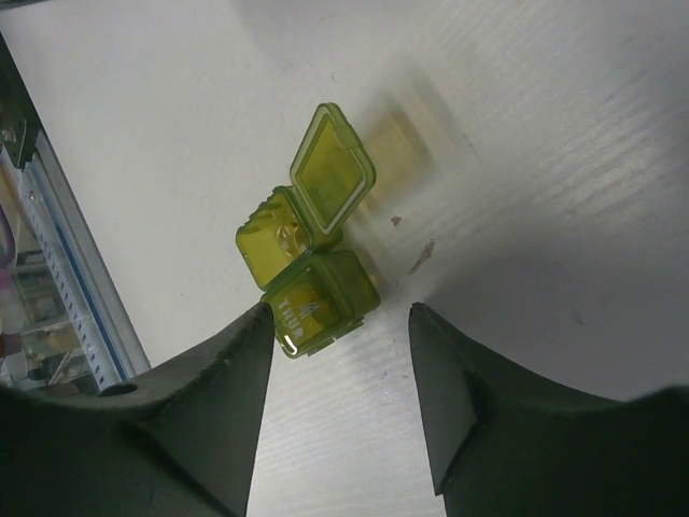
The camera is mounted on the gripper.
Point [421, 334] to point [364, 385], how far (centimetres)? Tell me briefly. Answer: Just about 5.7 cm.
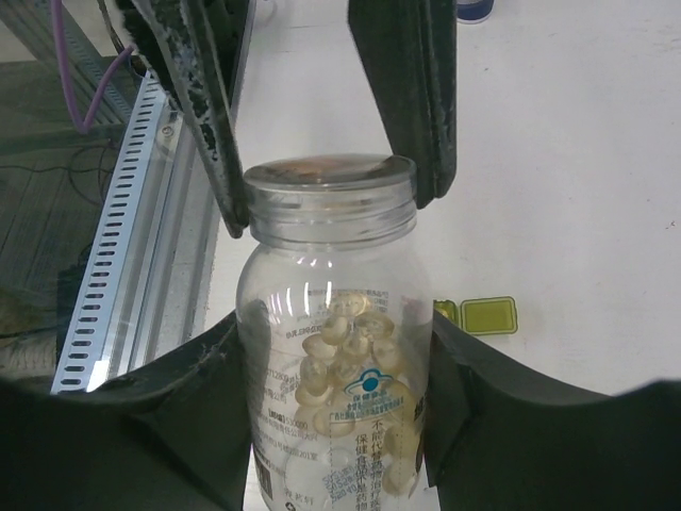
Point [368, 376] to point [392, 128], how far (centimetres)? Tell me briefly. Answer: Just about 5.9 cm.
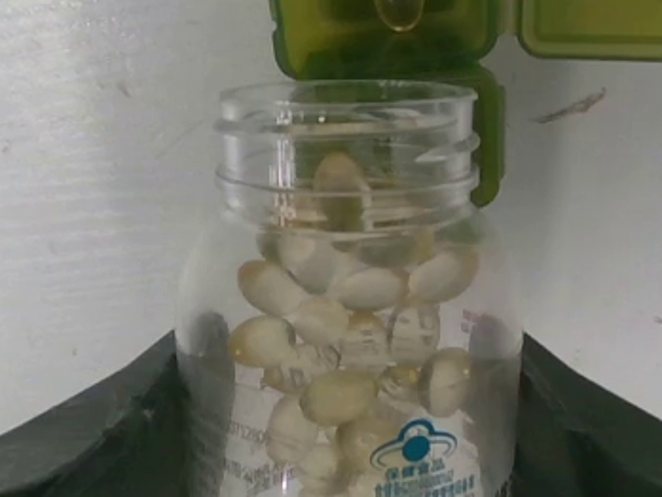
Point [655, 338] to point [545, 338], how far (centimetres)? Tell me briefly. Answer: Just about 3.1 cm.
